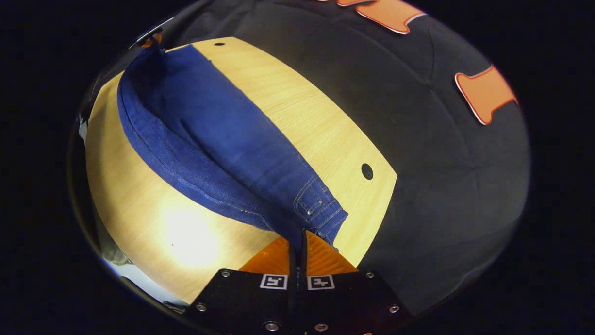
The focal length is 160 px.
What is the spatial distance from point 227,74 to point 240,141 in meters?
0.277

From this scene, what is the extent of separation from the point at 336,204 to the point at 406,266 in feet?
1.615

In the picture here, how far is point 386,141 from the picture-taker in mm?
430

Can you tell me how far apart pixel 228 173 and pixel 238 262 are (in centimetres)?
15.8

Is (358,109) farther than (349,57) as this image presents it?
Yes

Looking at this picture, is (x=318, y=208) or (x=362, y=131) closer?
(x=318, y=208)

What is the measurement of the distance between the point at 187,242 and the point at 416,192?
67.8cm

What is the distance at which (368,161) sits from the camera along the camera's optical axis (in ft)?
1.390

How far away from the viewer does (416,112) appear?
29.5 cm

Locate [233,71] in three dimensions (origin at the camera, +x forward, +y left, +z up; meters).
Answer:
(0.337, 0.182, 0.314)

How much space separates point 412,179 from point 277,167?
0.485 metres

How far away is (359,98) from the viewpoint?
1.268 ft

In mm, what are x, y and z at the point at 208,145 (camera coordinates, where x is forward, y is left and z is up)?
(209, 137, 39)

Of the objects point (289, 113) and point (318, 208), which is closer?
point (318, 208)

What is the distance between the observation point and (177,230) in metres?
0.160

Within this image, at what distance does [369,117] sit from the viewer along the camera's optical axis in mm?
412

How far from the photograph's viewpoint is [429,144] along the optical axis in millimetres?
324

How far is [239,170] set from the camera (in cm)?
22.2

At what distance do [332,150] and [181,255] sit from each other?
0.395 meters

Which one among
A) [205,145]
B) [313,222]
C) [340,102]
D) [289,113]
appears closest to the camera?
[205,145]

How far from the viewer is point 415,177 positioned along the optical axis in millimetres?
431

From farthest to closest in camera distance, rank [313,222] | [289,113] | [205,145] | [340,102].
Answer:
[340,102] > [289,113] > [313,222] > [205,145]

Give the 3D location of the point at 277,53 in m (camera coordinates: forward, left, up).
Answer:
(0.411, 0.071, 0.466)
